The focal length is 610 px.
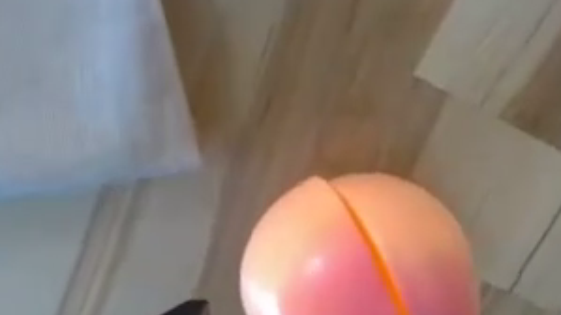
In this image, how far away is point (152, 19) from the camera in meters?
0.133

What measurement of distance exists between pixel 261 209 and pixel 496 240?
6.2 centimetres

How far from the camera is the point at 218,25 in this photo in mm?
142

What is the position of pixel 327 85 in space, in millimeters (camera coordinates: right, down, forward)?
(11, -17, 144)

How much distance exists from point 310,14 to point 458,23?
0.109 feet

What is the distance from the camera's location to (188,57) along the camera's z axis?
0.145 meters

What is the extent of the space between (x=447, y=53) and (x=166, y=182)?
0.244 feet

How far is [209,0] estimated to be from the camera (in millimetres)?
140

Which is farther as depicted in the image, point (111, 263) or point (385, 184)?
point (111, 263)

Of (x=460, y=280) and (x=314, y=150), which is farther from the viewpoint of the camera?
(x=314, y=150)

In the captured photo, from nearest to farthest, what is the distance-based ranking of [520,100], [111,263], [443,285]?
[443,285]
[520,100]
[111,263]

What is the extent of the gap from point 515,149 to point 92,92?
0.099m

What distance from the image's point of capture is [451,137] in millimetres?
146

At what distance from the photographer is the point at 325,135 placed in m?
0.148

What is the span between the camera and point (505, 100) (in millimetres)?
142

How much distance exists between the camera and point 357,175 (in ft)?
0.452

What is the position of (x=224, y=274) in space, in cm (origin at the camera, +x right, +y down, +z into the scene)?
(-1.5, 3.1, 16.2)

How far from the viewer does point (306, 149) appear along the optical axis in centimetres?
15.0

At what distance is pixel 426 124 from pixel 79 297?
0.337 feet

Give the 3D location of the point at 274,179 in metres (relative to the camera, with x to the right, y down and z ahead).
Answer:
(-0.001, 0.006, 0.153)

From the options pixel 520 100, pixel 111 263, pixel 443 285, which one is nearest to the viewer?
pixel 443 285

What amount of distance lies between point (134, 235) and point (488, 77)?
96mm
